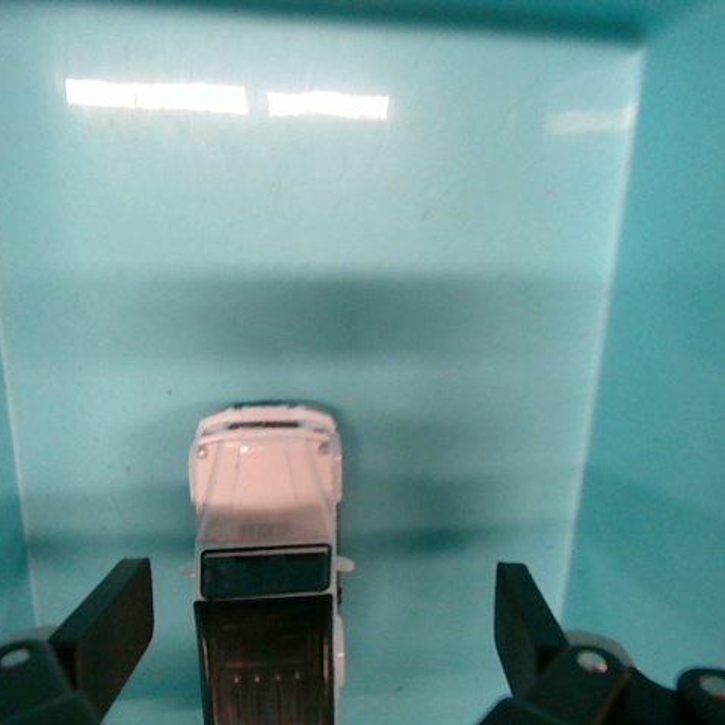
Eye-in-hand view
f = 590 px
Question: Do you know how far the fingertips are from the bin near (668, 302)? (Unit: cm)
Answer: approximately 13.6 cm

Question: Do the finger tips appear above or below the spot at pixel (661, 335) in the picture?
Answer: below

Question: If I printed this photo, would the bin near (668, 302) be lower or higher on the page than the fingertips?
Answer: higher

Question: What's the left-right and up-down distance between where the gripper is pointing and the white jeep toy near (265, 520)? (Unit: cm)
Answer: 2.2 cm to the left; 0.7 cm up

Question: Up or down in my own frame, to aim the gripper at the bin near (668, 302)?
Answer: up

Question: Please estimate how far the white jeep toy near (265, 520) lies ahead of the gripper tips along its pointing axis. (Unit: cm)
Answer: approximately 2.6 cm

